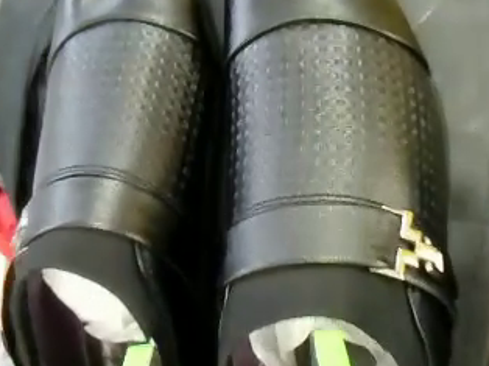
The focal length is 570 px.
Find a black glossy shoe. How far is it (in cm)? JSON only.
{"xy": [340, 165], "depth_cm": 17.2}
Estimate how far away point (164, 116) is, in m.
0.21
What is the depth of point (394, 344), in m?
0.15
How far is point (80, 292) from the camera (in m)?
0.23
